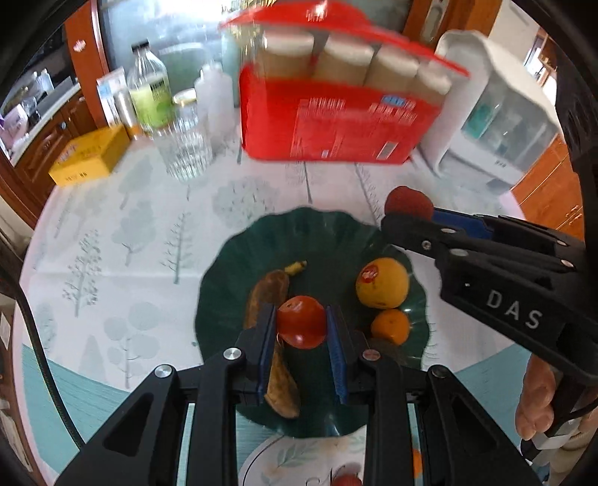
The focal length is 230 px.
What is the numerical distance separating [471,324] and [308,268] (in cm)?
25.1

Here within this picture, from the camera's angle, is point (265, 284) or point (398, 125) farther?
point (398, 125)

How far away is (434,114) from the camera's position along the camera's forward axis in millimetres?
244

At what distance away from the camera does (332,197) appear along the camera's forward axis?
309 millimetres

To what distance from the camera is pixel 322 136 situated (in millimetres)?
282

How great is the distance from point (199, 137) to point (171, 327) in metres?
0.243

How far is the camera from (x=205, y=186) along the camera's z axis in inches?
11.59

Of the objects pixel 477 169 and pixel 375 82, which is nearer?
pixel 375 82

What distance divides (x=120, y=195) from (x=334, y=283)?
342mm

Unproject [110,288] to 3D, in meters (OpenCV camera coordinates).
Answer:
(-0.233, 0.044, 0.214)

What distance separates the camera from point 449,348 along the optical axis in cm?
23.0

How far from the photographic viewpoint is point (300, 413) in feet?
0.580

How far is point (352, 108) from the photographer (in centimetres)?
23.6

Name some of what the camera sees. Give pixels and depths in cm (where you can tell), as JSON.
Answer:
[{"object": "yellow box", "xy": [90, 155]}, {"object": "white appliance", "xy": [497, 108]}, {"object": "browned banana", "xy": [267, 295], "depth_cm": 20.3}, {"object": "glass jar", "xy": [185, 138]}, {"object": "sticker", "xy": [369, 273], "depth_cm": 21.5}, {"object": "dark green scalloped plate", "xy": [329, 232], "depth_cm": 26.3}]

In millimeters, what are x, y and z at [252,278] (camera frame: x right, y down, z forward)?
(-47, 26, 235)

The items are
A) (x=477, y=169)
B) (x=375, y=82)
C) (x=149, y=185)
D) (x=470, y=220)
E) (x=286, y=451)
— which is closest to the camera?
(x=470, y=220)

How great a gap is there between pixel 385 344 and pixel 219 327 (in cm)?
15.2

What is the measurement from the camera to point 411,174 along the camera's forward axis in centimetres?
35.8
